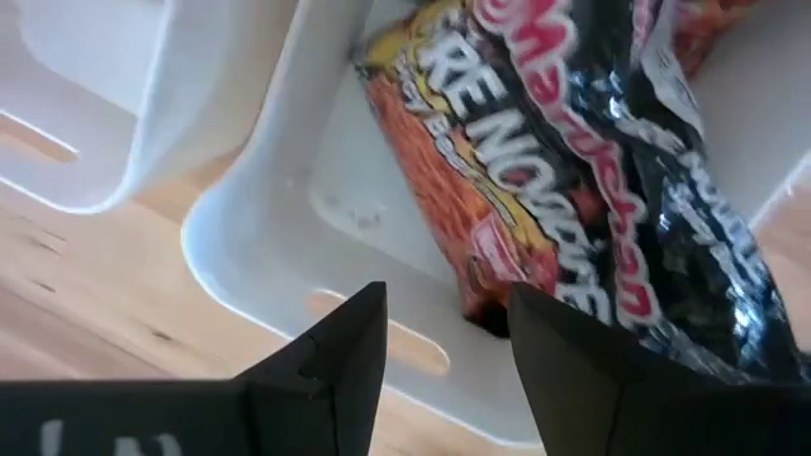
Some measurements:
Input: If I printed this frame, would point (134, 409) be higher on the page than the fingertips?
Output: no
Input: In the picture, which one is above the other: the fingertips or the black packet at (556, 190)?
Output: the black packet at (556, 190)
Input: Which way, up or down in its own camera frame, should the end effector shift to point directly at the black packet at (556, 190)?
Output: up
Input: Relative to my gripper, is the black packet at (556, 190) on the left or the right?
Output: right
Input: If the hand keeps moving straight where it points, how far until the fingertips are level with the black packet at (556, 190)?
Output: 2.3 cm
